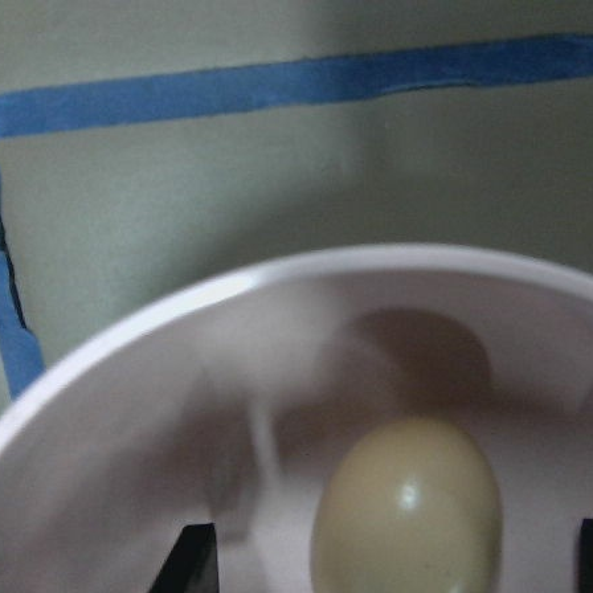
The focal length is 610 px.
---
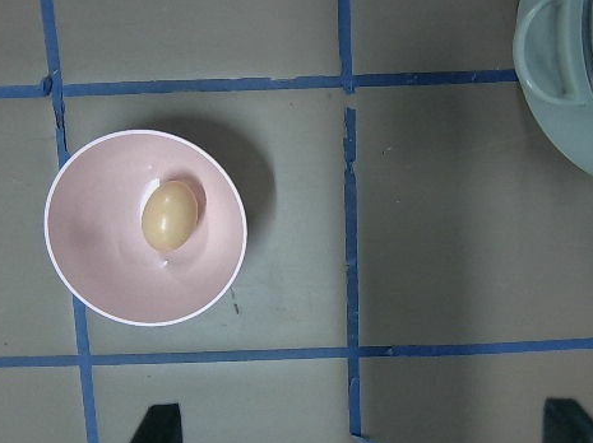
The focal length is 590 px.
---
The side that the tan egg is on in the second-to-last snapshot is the right.
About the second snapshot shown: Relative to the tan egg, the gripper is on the right.
